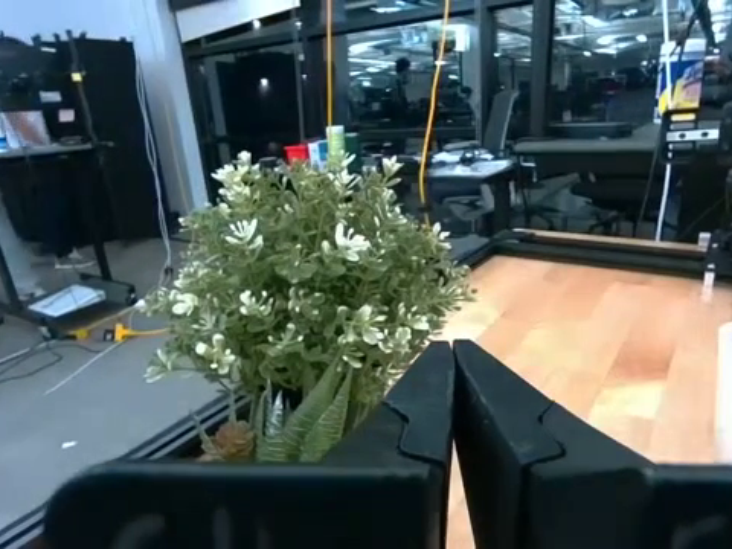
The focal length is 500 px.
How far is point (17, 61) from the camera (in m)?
2.80
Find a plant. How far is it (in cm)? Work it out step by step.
Position in the image: (313, 295)
Opposite edges: (218, 385), (397, 165)
Span in the image = √((397 − 218)² + (385 − 165)²) = 284 px
Real span ≈ 15.4 cm
Distance from the camera = focal length × real span ÷ span in the image = 500 × 15.4 ÷ 284 = 27.1 cm
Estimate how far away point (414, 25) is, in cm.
359.7
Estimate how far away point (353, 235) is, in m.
0.25
